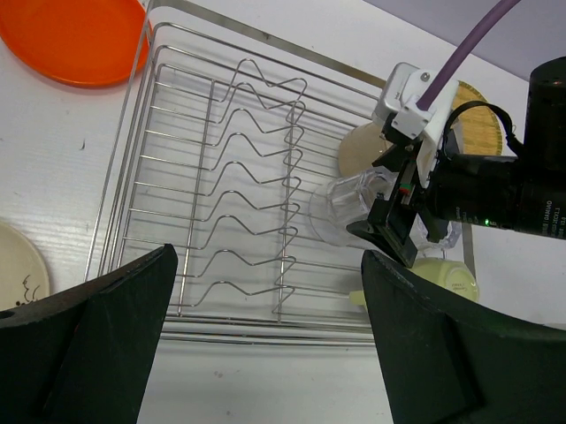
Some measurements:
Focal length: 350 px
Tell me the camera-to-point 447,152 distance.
0.275 meters
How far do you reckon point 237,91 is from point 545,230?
0.371 meters
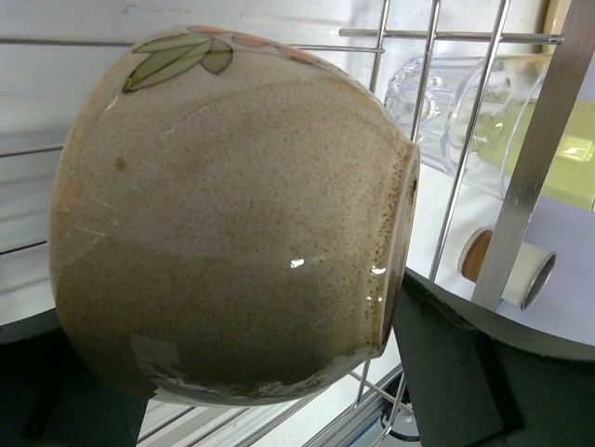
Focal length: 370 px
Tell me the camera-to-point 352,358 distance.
0.082 meters
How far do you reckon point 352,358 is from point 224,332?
0.031 meters
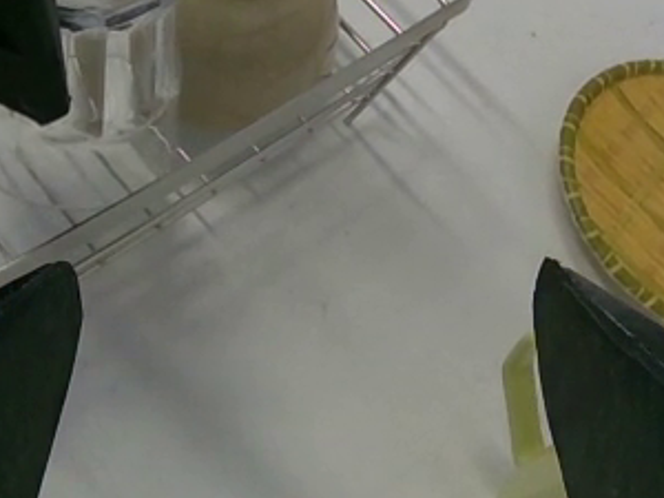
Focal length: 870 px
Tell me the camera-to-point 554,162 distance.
0.479 meters
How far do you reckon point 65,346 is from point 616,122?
0.408 meters
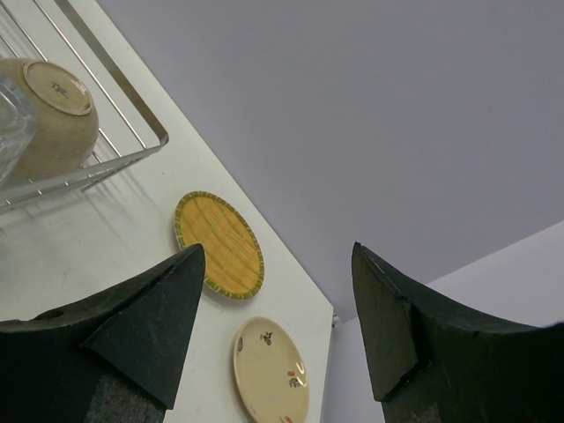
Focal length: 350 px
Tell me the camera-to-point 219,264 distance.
0.504 meters
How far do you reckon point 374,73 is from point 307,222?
0.301 meters
